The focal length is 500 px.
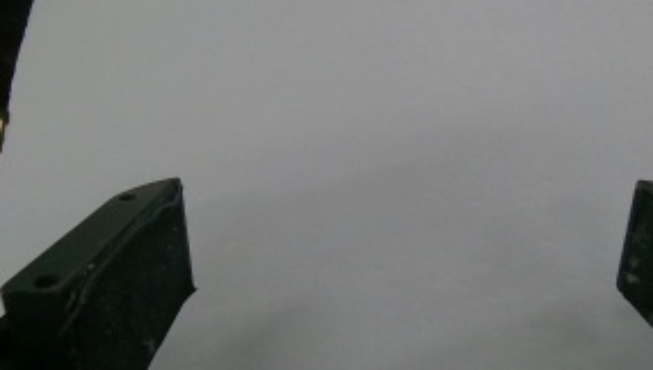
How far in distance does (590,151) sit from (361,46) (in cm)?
9.3

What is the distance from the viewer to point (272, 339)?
14.2 cm

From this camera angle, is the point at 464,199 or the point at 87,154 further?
the point at 87,154

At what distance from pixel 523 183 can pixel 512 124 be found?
2.3 cm

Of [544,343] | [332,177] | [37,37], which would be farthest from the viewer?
[37,37]

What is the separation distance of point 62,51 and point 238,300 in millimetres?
153

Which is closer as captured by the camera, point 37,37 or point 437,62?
point 437,62

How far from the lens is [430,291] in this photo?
14.1cm

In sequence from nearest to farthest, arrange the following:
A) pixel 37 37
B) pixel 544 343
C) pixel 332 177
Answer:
pixel 544 343
pixel 332 177
pixel 37 37

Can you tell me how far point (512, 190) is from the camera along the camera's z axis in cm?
15.2

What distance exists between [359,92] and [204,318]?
0.095 m

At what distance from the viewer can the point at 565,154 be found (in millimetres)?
156

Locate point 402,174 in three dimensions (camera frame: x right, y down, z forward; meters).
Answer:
(0.025, -0.003, 0.163)

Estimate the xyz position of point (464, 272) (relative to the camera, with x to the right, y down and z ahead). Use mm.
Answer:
(40, 26, 142)

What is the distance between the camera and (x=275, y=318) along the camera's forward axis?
145 millimetres

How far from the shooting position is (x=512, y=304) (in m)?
0.135

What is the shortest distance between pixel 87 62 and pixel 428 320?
0.596 ft

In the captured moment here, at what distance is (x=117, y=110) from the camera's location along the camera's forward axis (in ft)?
0.663

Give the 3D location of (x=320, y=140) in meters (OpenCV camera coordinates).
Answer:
(-0.002, -0.016, 0.176)

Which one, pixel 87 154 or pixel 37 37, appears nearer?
pixel 87 154

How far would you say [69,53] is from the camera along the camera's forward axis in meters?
0.227

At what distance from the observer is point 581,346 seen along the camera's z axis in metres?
0.126

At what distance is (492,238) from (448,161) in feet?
0.100
